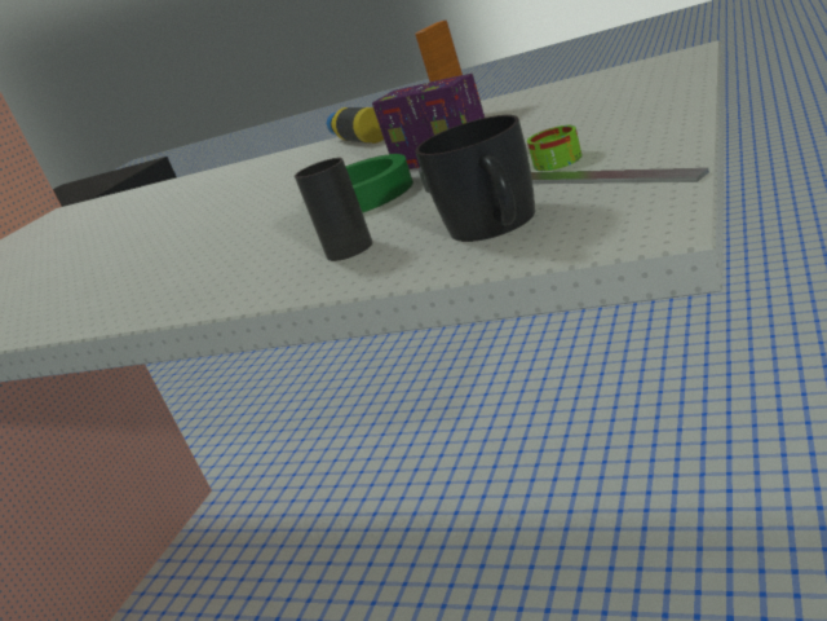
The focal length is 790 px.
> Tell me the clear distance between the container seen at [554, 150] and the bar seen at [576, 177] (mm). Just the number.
10
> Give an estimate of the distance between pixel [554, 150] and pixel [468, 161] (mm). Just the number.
141
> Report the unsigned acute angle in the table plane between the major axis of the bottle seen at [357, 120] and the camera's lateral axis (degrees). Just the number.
60
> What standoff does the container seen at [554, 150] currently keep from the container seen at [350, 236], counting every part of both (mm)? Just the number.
150
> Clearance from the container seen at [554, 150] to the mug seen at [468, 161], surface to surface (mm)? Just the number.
62
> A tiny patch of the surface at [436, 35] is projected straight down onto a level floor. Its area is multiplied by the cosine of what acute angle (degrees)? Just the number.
89
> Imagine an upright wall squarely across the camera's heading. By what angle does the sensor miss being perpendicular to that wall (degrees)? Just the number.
67
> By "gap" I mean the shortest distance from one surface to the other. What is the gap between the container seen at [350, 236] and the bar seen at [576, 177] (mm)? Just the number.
122
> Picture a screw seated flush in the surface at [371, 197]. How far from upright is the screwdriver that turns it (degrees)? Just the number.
90
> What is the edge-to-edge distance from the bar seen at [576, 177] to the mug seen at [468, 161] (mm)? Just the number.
36
